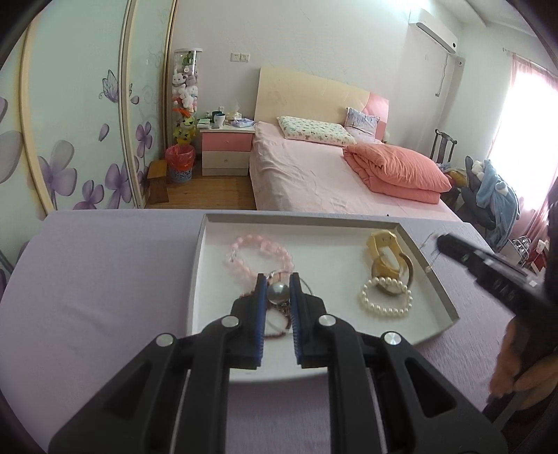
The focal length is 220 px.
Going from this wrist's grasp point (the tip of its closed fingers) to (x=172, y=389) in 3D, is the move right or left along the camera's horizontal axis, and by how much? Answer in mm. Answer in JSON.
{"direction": "left", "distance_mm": 33}

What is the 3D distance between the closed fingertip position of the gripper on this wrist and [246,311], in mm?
49

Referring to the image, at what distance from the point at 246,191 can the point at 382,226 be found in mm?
1506

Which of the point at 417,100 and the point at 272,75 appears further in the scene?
the point at 417,100

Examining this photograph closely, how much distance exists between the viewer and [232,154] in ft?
5.841

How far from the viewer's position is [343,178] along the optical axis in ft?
4.105

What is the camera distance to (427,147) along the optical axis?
8.097 ft

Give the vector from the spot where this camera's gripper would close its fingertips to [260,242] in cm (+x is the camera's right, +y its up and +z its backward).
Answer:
(-2.4, 1.6, -15.8)

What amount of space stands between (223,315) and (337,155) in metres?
1.587

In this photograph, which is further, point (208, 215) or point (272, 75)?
point (272, 75)

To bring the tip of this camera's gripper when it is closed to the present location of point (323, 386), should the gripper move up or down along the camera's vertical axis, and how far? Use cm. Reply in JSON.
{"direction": "down", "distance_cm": 11.8}

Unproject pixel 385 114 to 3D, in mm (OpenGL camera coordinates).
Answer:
(1238, 1308, -2002)

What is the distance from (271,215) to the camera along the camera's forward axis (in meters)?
0.299

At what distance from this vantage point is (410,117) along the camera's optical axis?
2122 millimetres

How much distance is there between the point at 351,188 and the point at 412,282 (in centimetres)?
99.3

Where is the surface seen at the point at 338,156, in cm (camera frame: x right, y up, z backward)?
(47.0, 55.5, -154.9)

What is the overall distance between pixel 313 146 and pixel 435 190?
99.3 centimetres

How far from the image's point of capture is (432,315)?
233 mm

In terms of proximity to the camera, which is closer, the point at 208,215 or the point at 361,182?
the point at 208,215

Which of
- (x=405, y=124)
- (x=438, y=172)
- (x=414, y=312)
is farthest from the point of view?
(x=405, y=124)

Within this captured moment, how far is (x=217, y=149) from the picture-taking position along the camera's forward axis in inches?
67.58

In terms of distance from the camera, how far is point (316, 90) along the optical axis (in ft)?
5.784

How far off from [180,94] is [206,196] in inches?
37.33

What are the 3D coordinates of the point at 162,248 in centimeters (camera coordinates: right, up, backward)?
(-15.6, -2.8, -25.9)

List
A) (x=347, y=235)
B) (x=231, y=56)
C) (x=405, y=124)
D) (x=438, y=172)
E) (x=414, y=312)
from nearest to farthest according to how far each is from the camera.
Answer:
(x=414, y=312)
(x=347, y=235)
(x=438, y=172)
(x=231, y=56)
(x=405, y=124)

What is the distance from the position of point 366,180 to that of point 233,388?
1.346m

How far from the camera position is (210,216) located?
0.920 feet
